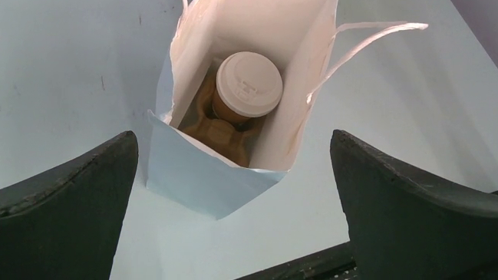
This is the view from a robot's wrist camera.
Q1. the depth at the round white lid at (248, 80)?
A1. Approximately 423 mm.

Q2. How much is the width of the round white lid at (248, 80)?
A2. 87 mm, roughly.

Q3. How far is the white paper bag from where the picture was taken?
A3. Close to 391 mm.

